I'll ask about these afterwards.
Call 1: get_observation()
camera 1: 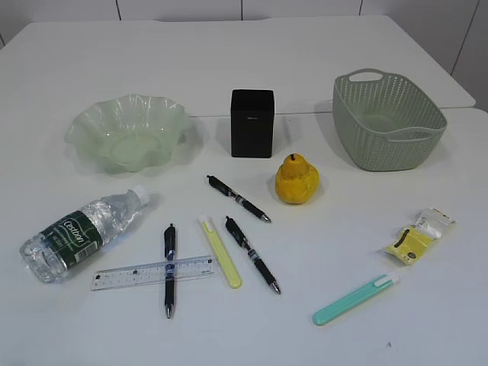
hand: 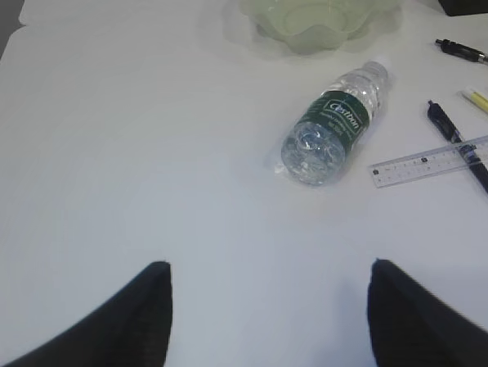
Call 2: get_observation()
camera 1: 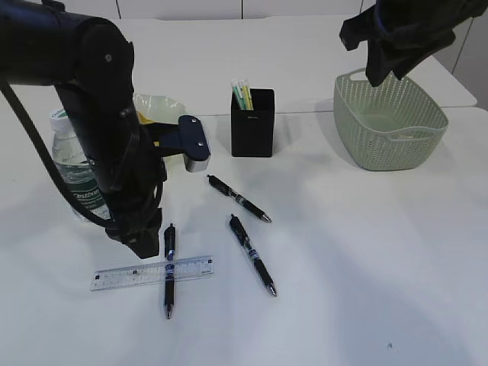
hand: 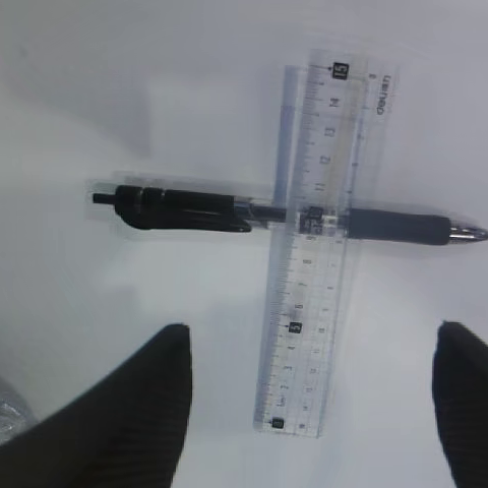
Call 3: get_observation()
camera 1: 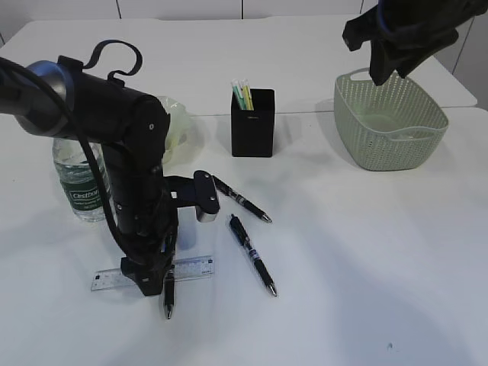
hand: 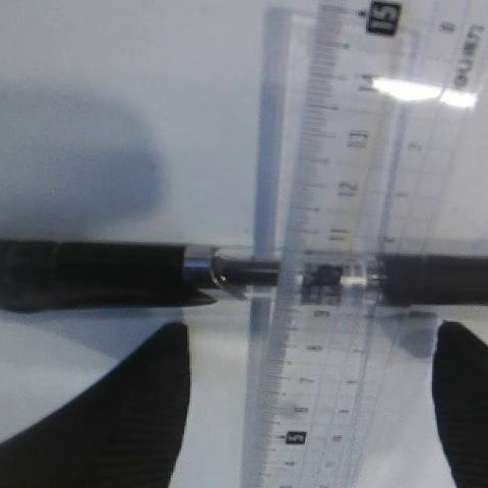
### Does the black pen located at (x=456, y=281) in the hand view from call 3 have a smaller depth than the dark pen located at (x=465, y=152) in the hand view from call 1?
yes

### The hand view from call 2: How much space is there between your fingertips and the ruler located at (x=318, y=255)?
~0.075 metres

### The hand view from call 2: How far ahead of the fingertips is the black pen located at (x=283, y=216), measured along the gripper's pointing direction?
~0.075 metres

